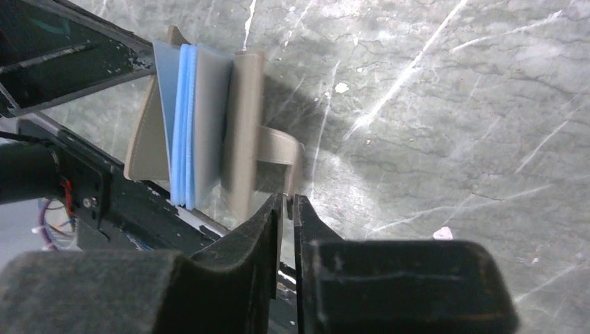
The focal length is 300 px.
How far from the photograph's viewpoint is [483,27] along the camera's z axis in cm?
15.3

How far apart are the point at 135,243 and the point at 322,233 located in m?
0.28

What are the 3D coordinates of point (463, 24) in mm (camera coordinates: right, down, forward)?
(85, -74, 157)

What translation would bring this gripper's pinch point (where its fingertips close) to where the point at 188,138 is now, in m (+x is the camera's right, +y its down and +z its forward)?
(-0.055, -0.033, 0.016)

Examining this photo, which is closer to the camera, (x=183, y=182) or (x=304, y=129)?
(x=183, y=182)

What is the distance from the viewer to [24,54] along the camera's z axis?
6.34 inches

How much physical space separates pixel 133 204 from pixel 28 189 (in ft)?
0.39

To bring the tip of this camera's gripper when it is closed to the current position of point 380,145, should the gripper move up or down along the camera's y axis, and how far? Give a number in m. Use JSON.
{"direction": "up", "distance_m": 0.031}

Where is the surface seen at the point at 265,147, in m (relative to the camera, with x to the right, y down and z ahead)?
(-0.021, -0.011, 0.183)

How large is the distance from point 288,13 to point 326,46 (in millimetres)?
38

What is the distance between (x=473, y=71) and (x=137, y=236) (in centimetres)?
32.1

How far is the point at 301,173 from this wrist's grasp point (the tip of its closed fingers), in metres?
0.06

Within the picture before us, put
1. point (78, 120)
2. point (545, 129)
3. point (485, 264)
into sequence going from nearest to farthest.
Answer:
point (485, 264), point (545, 129), point (78, 120)

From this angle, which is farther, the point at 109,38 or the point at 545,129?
the point at 109,38

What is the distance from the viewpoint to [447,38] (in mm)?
160

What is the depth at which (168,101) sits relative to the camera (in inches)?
6.53

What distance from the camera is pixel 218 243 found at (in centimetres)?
9.0

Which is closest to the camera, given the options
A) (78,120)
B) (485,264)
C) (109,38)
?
(485,264)

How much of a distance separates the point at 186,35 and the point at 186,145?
0.13 metres

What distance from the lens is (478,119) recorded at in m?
0.16

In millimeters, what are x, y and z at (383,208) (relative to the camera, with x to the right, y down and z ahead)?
(52, 26, 187)

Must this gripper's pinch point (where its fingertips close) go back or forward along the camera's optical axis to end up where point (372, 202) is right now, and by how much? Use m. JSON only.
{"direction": "forward", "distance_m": 0.041}

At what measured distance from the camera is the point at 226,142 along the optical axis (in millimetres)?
188

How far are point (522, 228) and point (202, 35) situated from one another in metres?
0.25

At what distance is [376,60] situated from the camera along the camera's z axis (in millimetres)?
179

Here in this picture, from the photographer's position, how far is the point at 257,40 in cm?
21.7

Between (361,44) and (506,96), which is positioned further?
(361,44)
